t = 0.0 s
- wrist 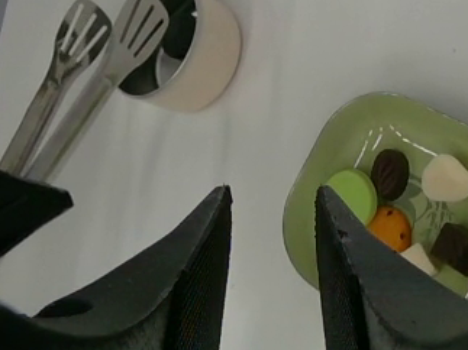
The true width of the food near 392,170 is 2.7 centimeters.
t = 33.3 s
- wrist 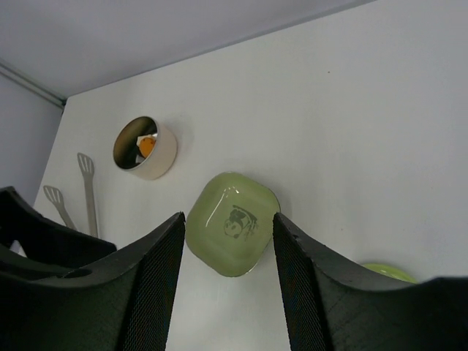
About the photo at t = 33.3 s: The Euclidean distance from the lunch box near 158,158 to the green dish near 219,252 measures 20.8 centimeters.
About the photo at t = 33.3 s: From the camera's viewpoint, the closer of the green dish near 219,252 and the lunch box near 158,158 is the green dish.
